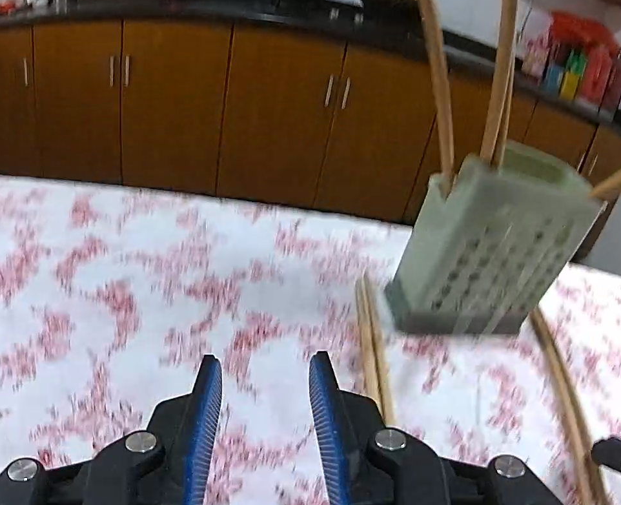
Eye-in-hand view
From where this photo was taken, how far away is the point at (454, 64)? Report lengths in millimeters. 1251 mm
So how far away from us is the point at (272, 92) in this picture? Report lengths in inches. 50.7 in
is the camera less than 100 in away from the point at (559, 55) yes
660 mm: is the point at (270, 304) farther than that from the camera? no
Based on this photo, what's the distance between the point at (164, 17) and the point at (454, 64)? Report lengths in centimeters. 100.3 cm
